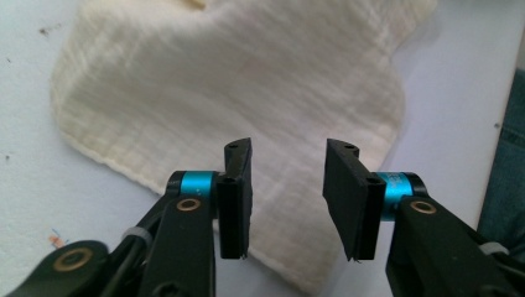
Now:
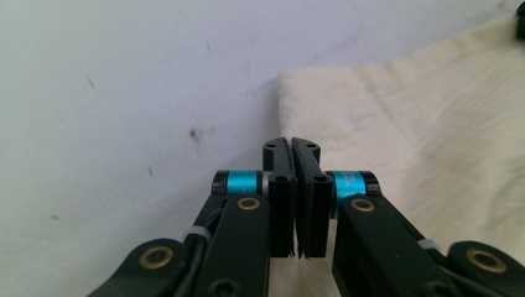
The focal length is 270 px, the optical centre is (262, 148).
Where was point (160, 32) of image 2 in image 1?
out of view
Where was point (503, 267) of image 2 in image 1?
on the gripper
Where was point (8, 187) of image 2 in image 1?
out of view
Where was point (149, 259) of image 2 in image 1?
on the gripper
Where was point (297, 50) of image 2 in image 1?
out of view
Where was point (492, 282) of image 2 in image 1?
on the gripper
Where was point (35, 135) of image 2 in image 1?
out of view
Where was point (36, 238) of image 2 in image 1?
out of view
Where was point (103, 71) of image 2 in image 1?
out of view
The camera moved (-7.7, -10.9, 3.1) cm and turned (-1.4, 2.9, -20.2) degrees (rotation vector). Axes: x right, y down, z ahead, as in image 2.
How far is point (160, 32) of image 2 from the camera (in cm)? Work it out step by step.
Same point in image 1: out of view, so can't triangulate
Depth ≈ 14.3 cm
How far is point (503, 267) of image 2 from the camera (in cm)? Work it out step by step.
Same point in image 1: it moves with the camera, so can't triangulate
Depth ≈ 5.3 cm
